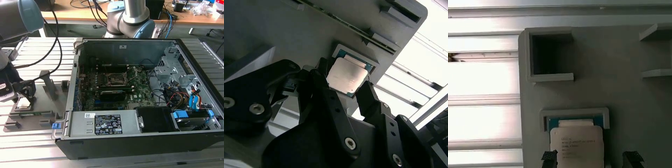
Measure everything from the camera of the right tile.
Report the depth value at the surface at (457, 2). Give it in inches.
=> 8 in or so.
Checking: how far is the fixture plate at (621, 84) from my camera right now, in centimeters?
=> The fixture plate at (621, 84) sits about 18 cm away.
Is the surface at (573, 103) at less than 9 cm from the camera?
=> No.
